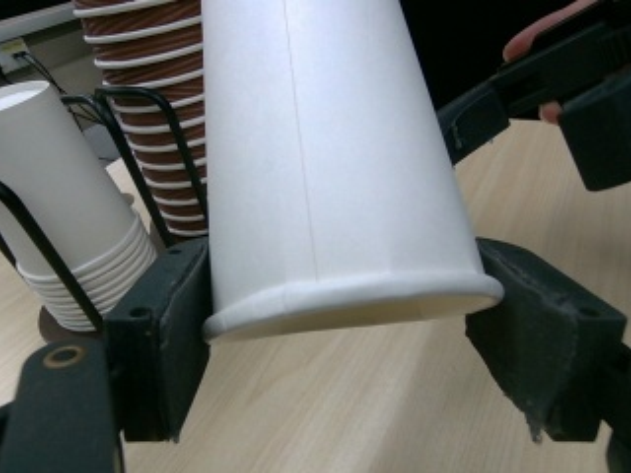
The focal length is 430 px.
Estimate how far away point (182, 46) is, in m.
0.251
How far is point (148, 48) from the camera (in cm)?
24.6
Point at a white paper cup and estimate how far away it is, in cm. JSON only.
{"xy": [344, 241], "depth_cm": 6.6}
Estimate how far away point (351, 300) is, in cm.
6.4
